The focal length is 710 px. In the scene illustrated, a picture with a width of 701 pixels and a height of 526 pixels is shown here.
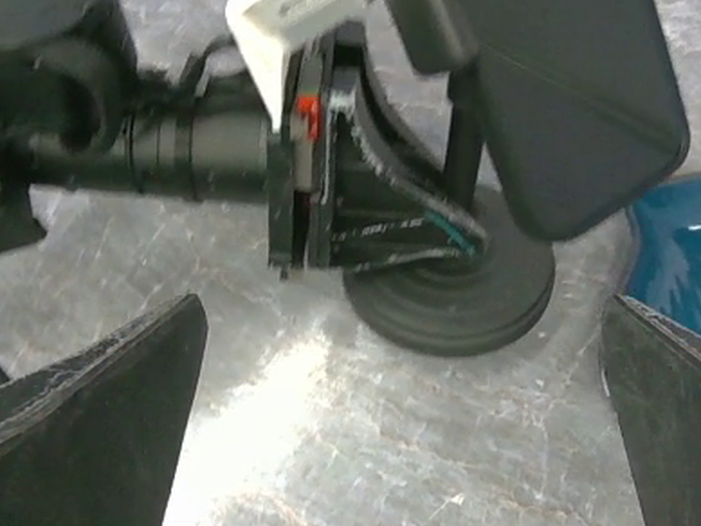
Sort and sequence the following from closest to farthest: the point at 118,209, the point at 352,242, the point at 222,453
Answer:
the point at 352,242 → the point at 222,453 → the point at 118,209

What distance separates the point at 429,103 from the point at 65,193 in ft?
0.749

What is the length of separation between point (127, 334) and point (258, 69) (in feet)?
0.474

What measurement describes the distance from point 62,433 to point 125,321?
1.078 ft

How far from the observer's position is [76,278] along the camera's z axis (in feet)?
1.381

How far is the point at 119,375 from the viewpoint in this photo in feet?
0.363

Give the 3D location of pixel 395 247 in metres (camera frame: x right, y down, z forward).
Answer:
(0.021, -0.007, 0.330)

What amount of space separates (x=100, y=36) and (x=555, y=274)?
0.247 m

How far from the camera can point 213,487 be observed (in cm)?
37.7

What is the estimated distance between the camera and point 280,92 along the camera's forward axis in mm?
252

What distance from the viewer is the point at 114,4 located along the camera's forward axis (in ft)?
0.781

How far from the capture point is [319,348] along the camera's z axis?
0.393m

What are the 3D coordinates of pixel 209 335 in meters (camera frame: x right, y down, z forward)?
(-0.077, 0.040, 0.402)

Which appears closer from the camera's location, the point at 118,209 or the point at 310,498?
the point at 310,498

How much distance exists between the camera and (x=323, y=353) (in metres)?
0.392

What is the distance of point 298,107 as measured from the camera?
26.0 cm

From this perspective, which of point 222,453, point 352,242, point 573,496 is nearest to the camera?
point 352,242

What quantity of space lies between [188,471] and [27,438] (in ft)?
1.020

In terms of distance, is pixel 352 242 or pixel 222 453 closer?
pixel 352 242

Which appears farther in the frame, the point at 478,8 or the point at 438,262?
the point at 438,262

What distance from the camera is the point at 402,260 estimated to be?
0.334 m

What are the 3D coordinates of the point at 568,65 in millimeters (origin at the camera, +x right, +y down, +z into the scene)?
(65, -59, 204)

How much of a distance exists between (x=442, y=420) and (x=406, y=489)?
3.9 cm
